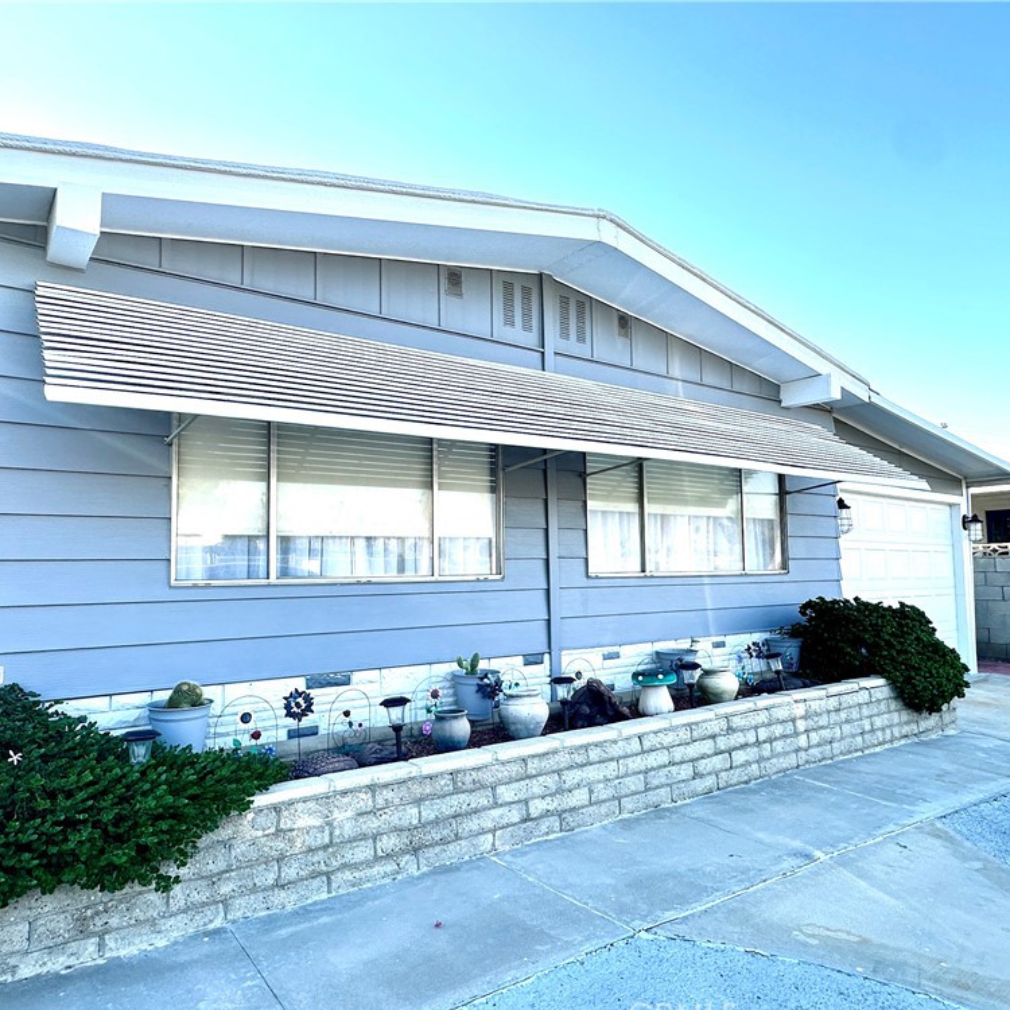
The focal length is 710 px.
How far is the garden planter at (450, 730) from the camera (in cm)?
467.2
